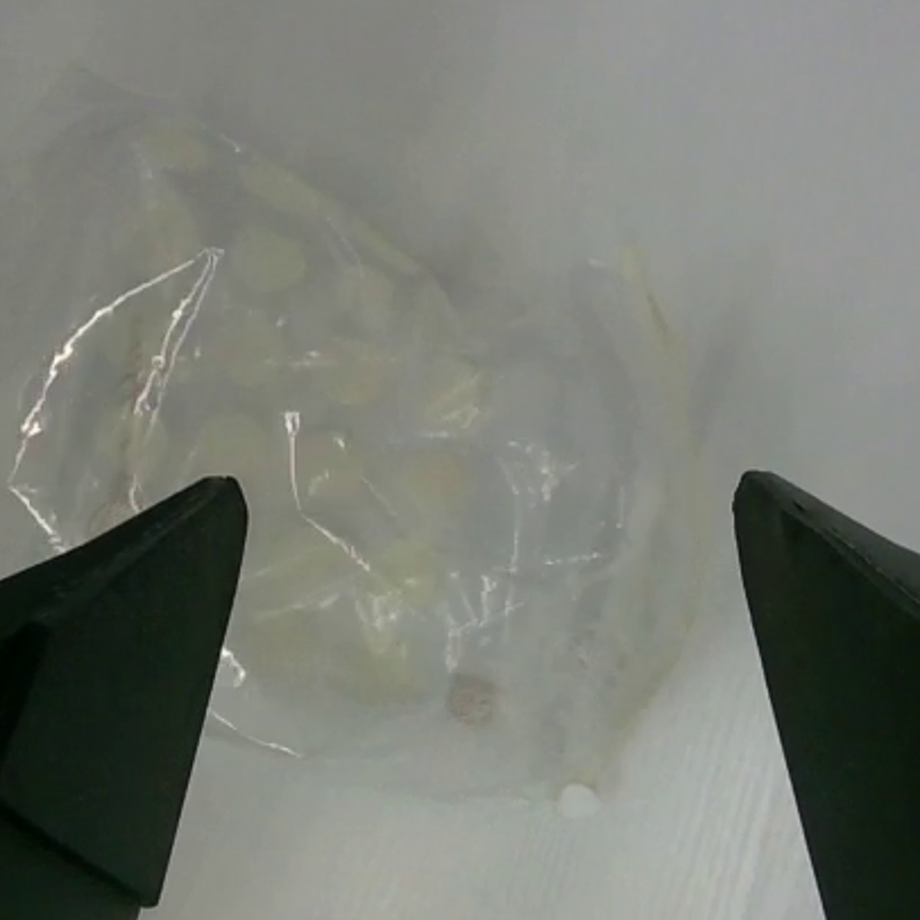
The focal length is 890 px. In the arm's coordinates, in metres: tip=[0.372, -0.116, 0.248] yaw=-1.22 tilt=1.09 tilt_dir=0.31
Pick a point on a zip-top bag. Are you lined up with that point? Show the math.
Zip-top bag: pixel (356, 429)
Spot straight below the gripper: (458, 548)
Offset right in the picture ≈ -0.043 m
Offset up in the picture ≈ 0.050 m
Picture right, in the arm's axes = (cos(yaw), sin(yaw)) = (cos(-1.22), sin(-1.22)) = (0.344, -0.939)
Picture up, in the arm's axes = (-sin(yaw), cos(yaw)) = (0.939, 0.344)
Move = offset right × picture right + offset up × picture up = -0.043 × (0.344, -0.939) + 0.050 × (0.939, 0.344) = (0.032, 0.058) m
New position = tip + move = (0.372, -0.116) + (0.032, 0.058) = (0.404, -0.058) m
Length of the move = √(0.032² + 0.058²) = 0.066 m
Lined up (within 0.02 m)? 0.066 ≥ 0.02, so no
